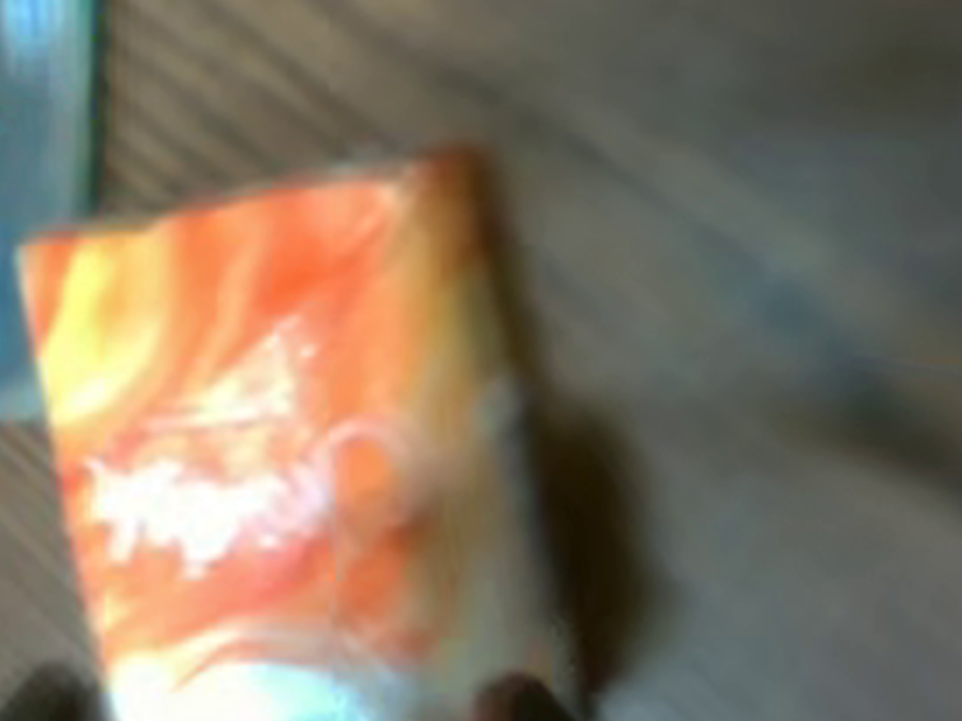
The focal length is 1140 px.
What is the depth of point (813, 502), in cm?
12.3
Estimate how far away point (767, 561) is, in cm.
12.6
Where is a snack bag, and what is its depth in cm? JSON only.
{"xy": [278, 390], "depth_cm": 12.1}
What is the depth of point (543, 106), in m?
0.132
